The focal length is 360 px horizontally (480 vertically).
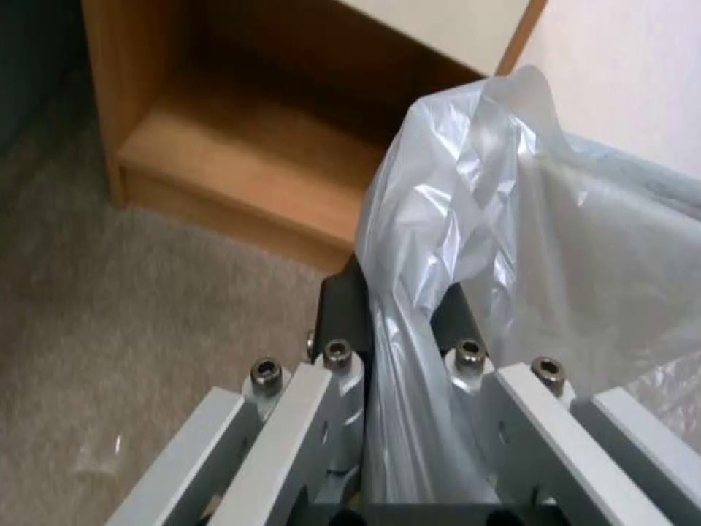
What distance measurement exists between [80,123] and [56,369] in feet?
0.916

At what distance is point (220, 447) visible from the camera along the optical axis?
76 mm

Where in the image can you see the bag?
(468,218)

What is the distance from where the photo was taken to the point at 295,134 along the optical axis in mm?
545

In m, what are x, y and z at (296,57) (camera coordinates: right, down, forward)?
(-0.096, -0.265, 0.617)

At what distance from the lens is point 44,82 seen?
1.553ft

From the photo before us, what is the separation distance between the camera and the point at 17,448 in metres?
0.312

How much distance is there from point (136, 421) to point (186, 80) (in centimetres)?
35.8

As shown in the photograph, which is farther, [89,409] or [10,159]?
[10,159]

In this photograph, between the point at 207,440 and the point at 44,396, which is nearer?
the point at 207,440

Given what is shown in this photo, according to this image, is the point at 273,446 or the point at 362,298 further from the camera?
the point at 362,298

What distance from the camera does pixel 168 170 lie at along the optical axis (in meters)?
0.432

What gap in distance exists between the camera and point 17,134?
44.6cm

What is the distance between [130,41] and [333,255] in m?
0.294

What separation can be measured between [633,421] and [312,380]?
6.9 cm

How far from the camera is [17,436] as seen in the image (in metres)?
0.315

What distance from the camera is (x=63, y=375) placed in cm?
34.9

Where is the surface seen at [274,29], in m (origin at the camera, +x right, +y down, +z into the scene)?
(-0.130, -0.289, 0.591)
